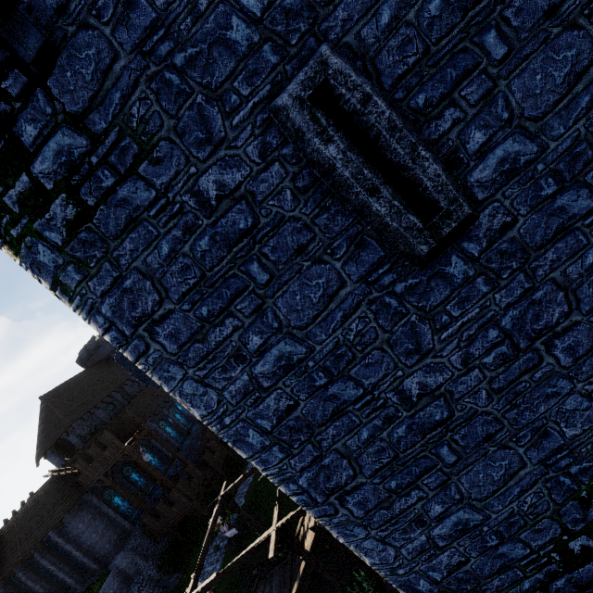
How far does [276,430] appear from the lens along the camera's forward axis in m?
4.14

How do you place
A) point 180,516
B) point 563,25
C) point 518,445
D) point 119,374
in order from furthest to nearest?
point 119,374
point 180,516
point 518,445
point 563,25

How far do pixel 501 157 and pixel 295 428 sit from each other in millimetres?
4188

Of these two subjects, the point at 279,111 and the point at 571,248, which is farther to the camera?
the point at 571,248

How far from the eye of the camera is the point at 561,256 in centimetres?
351

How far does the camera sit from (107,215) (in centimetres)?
362

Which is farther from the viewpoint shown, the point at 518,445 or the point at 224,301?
the point at 518,445

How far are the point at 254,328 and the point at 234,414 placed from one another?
1289 millimetres

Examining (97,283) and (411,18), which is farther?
(97,283)

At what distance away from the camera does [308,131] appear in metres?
3.13

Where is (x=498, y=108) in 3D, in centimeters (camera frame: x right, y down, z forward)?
(220, -204, 322)

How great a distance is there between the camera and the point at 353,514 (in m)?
4.38

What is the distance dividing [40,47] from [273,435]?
5.24m

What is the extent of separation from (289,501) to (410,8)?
31486mm

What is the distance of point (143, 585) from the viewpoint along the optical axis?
81.1ft

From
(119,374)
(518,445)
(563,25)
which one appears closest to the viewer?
(563,25)

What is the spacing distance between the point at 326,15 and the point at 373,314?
3.30m

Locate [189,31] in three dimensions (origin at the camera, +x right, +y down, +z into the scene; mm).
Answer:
(-1149, -2840, 3184)

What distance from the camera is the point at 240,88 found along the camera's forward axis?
10.7 feet

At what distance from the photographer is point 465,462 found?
4129mm

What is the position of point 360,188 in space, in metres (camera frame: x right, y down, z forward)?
(0.70, -1.17, 3.22)

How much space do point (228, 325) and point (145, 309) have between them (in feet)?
3.57

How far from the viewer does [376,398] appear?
3.98 meters
